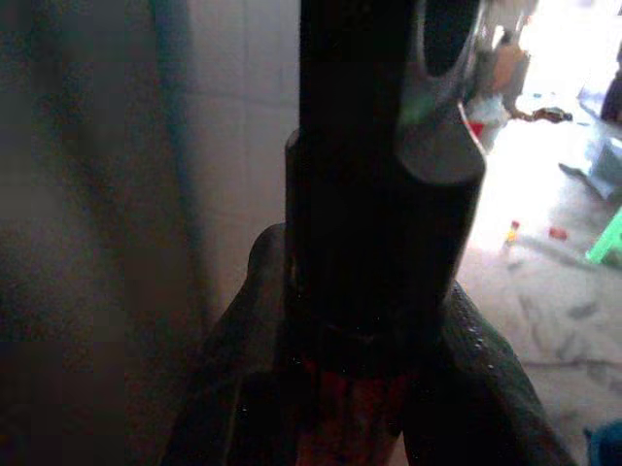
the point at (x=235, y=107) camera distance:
26.4 in
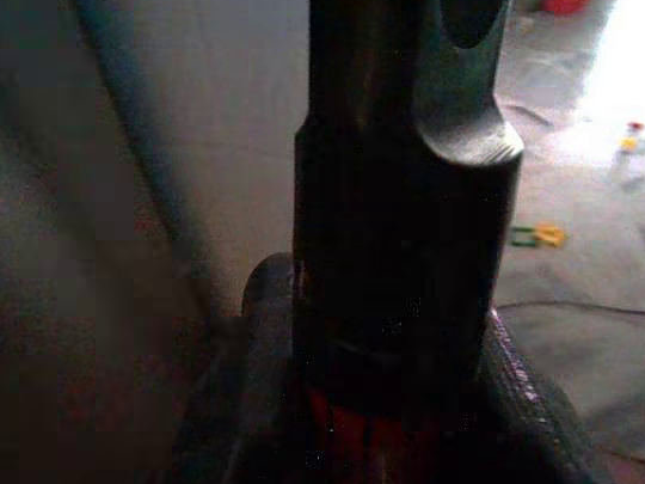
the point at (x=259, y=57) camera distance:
23.0 in
